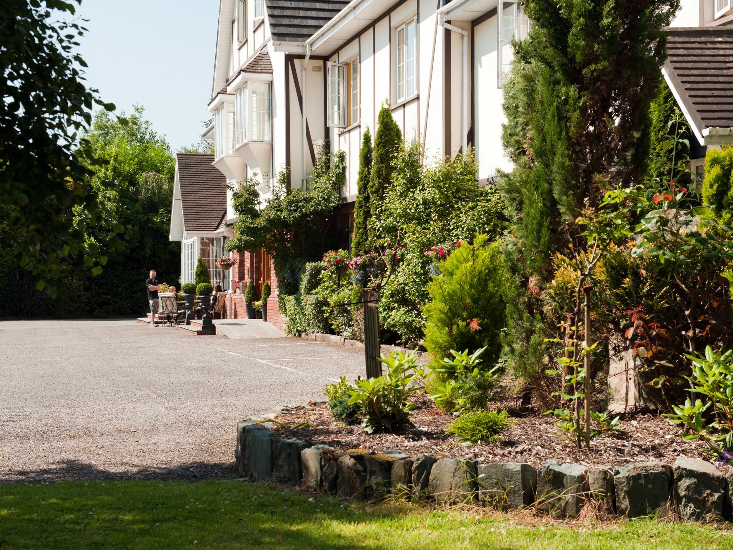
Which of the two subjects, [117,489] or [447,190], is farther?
[447,190]

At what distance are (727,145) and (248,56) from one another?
1931 centimetres

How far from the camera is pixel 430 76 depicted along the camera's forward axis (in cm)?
1523

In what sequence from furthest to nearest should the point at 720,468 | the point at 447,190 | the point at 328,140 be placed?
1. the point at 328,140
2. the point at 447,190
3. the point at 720,468

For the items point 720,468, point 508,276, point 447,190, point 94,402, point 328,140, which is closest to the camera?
point 720,468

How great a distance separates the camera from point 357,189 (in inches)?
698

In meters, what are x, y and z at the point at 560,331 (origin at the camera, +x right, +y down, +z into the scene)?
(1.63, 0.47, 6.46)

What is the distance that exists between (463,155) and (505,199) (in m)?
7.13

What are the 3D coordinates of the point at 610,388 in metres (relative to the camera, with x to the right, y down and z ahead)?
(1.99, 0.93, 6.27)

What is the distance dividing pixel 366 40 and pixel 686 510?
1573cm

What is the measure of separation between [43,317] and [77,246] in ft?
101

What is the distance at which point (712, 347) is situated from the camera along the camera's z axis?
554 cm

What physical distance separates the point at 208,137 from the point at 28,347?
27.0 m

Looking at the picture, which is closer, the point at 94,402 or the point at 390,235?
the point at 94,402

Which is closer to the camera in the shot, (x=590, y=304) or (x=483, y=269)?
(x=590, y=304)

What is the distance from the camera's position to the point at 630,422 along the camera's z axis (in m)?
5.84

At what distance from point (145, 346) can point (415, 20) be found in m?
9.08

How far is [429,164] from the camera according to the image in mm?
15100

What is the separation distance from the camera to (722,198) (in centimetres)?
713

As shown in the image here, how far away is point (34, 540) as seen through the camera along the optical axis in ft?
14.4

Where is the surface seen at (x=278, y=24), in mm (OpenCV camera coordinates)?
(-2375, -6724, 20890)

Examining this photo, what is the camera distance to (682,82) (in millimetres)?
9565

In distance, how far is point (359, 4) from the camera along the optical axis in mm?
17477
